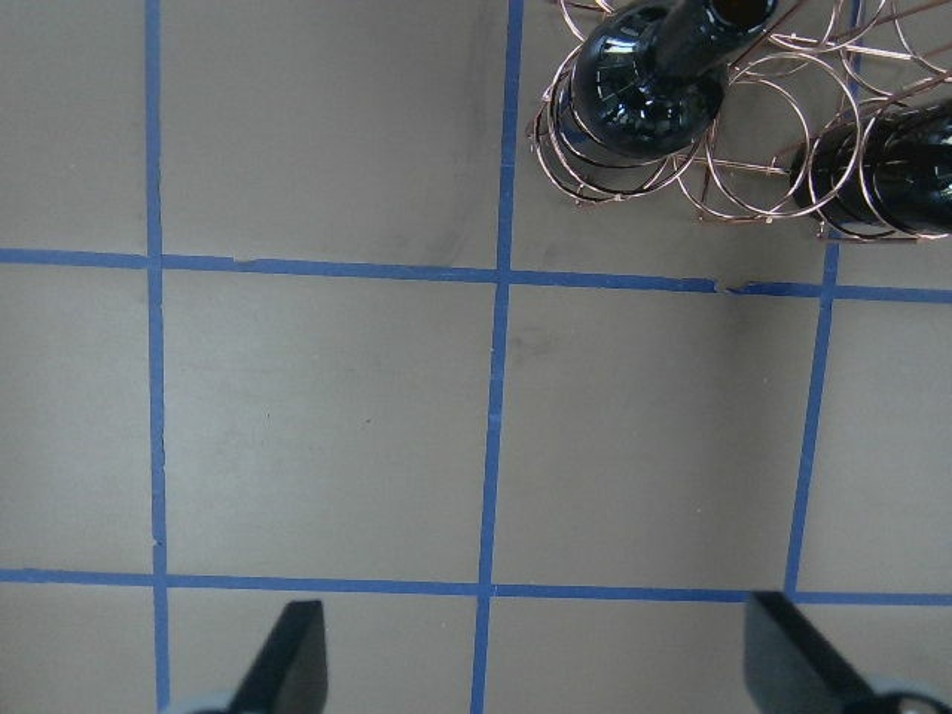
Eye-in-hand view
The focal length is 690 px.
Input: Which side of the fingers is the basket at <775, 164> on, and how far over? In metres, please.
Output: 0.195 metres right.
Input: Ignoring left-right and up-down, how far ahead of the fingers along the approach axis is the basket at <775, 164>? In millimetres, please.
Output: Around 337 millimetres.
